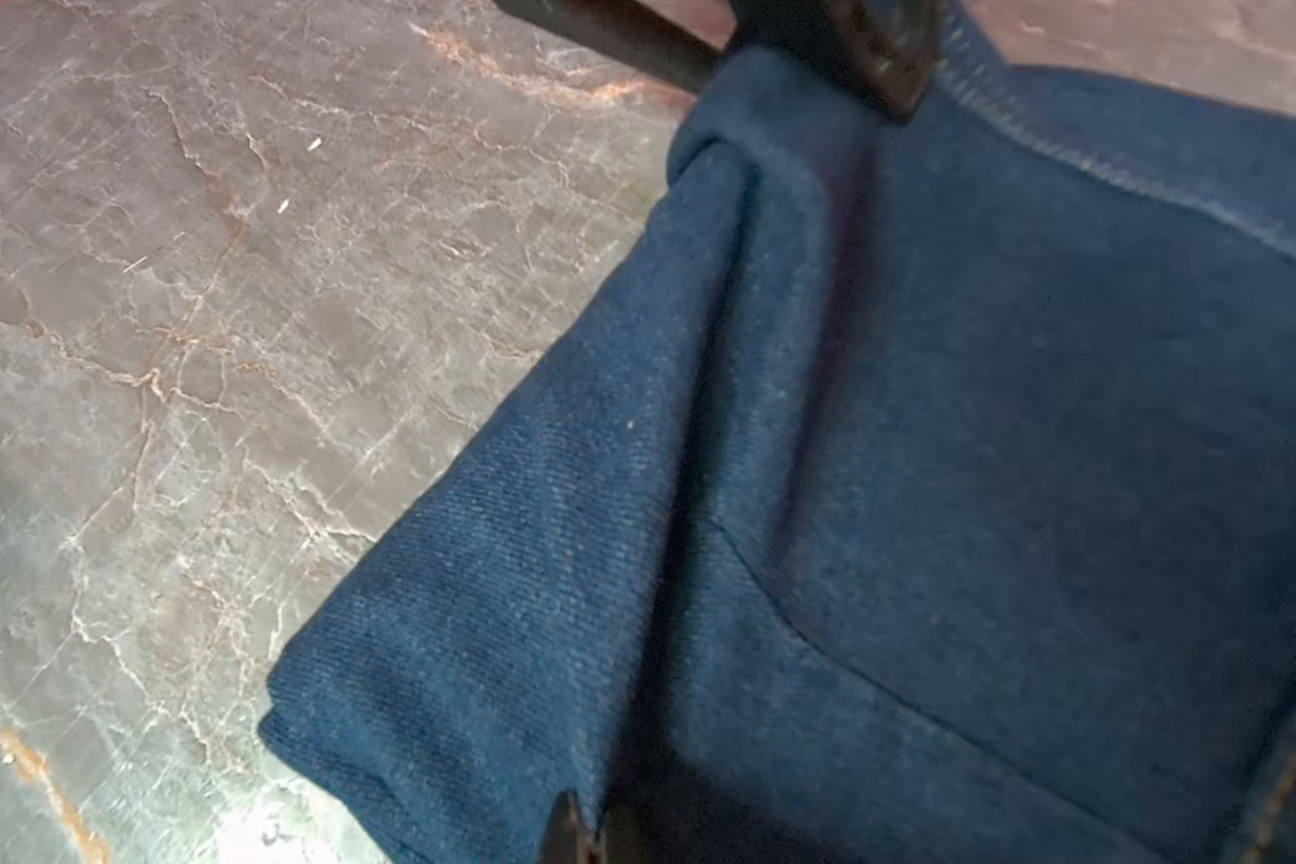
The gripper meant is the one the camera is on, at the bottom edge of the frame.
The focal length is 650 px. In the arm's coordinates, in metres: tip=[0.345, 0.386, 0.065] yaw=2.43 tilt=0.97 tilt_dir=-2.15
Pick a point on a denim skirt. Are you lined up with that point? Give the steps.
Denim skirt: at (1063, 504)
Spot straight below the gripper: (612, 831)
Error right in the picture ≈ 0.089 m
Error up in the picture ≈ 0.049 m
Picture right, in the arm's axes = (cos(yaw), sin(yaw)) = (cos(2.43), sin(2.43)) = (-0.757, 0.653)
Picture up, in the arm's axes = (-sin(yaw), cos(yaw)) = (-0.653, -0.757)
Move = error right × picture right + error up × picture up = 0.089 × (-0.757, 0.653) + 0.049 × (-0.653, -0.757) = (-0.099, 0.021) m
Target = tip + move = (0.345, 0.386) + (-0.099, 0.021) = (0.246, 0.407) m
Length of the move = √((-0.099)² + 0.021²) = 0.101 m
Lined up (within 0.02 m)? 0.101 ≥ 0.02, so no
